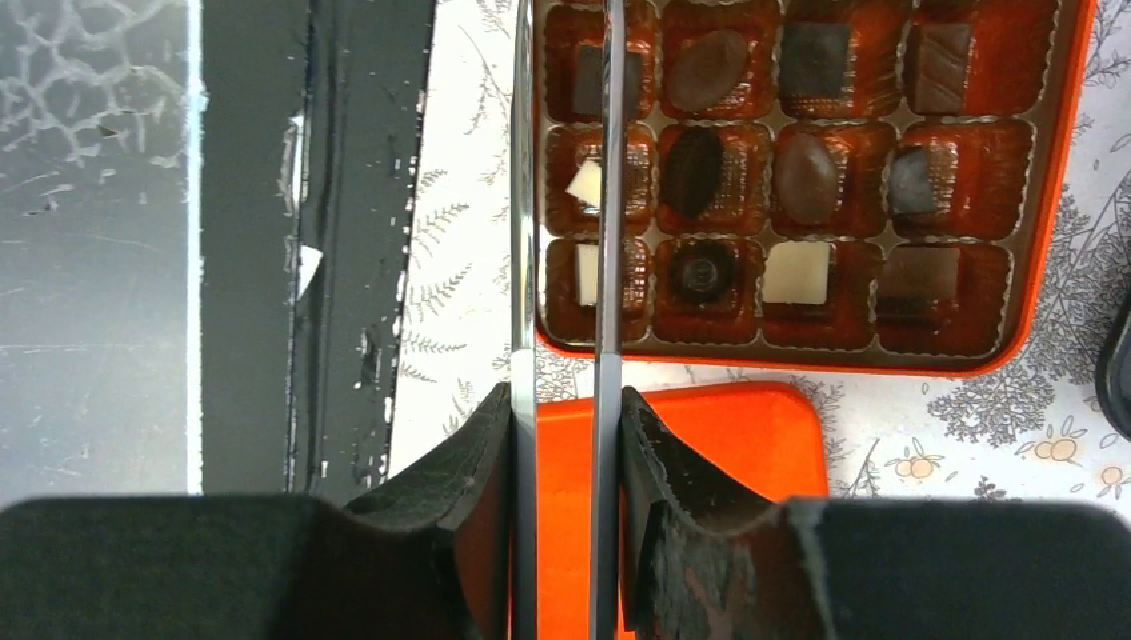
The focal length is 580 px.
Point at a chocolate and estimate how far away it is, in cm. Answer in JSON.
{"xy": [708, 70], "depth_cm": 23.0}
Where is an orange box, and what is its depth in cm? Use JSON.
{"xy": [747, 423], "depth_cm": 27.7}
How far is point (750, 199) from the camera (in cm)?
23.8
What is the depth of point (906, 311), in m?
0.227
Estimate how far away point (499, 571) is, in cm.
9.6
